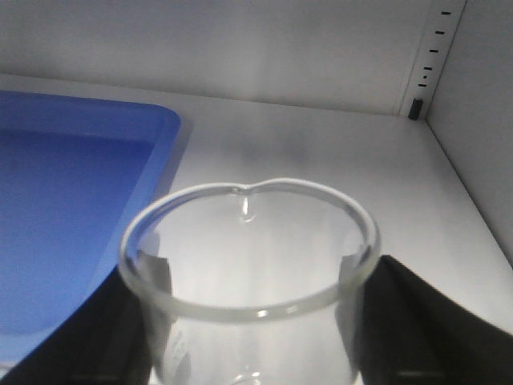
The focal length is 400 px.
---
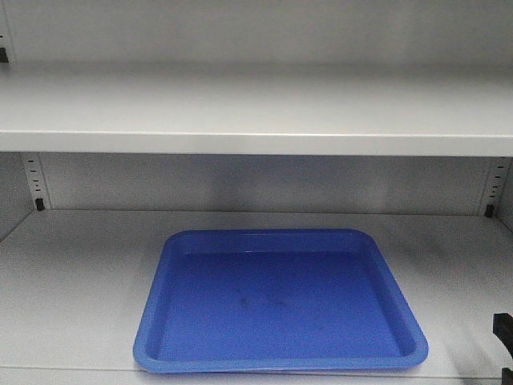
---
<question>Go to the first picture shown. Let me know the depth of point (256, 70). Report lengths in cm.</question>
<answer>48.1 cm</answer>
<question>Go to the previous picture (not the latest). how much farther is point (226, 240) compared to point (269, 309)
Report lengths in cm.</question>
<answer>4.5 cm</answer>
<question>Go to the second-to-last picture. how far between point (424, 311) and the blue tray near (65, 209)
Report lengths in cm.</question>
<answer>28.2 cm</answer>
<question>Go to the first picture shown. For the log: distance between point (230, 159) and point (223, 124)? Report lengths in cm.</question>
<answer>7.0 cm</answer>
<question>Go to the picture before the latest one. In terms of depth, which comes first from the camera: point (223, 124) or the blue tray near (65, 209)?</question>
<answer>the blue tray near (65, 209)</answer>
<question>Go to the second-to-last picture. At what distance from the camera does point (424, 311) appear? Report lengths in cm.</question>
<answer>7.7 cm</answer>
